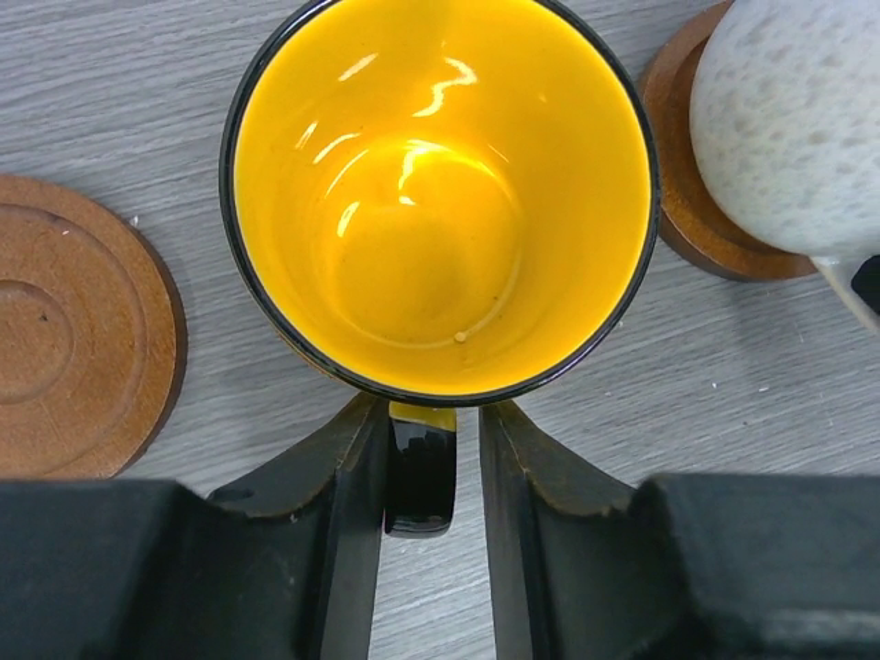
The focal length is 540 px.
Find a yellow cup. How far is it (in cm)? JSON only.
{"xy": [437, 164], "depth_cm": 15.5}
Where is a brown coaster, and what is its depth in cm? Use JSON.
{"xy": [92, 329], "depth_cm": 17.7}
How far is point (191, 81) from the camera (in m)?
0.189
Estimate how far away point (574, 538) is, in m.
0.047
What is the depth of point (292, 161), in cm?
12.5
